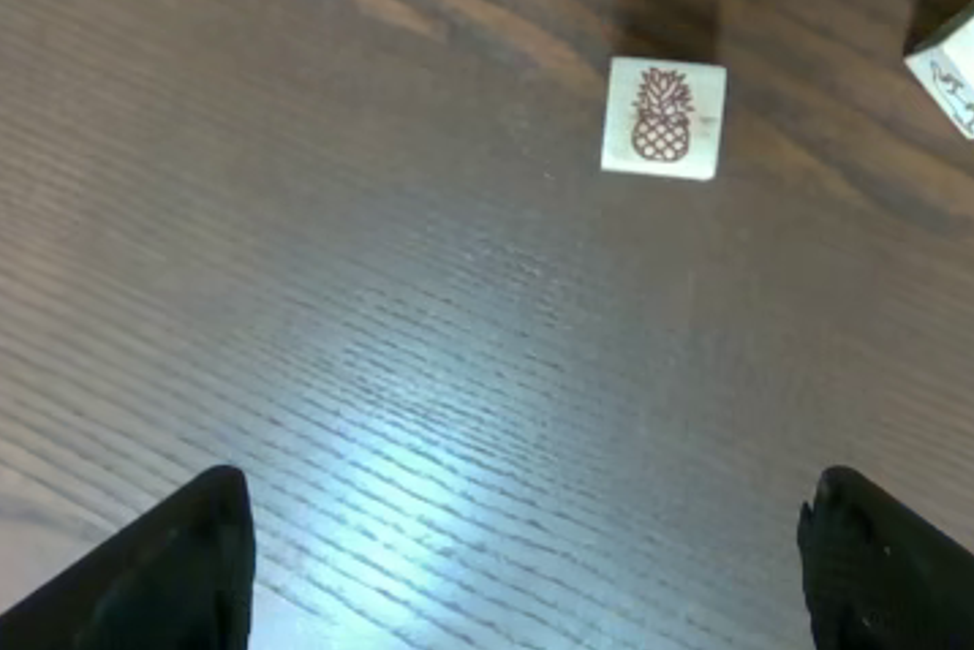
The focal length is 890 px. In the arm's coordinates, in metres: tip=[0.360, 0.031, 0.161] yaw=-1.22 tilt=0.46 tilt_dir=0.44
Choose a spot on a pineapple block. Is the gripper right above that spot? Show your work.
Pineapple block: pixel (665, 121)
Where the gripper would land: (544, 322)
Gap right in the image ~ 0.032 m
Gap up in the image ~ 0.058 m
Image right, in the arm's axes = (cos(yaw), sin(yaw)) = (cos(-1.22), sin(-1.22)) = (0.344, -0.939)
Image up, in the arm's axes = (-sin(yaw), cos(yaw)) = (0.939, 0.344)
Move = gap right * image right + gap up * image up = 0.032 * (0.344, -0.939) + 0.058 * (0.939, 0.344) = (0.065, -0.010) m
Goal = tip + move = (0.360, 0.031) + (0.065, -0.010) = (0.425, 0.021) m
Length of the move = sqrt(0.065**2 + (-0.010)**2) = 0.066 m
Lined up (within 0.02 m)? 0.066 >= 0.02, so no
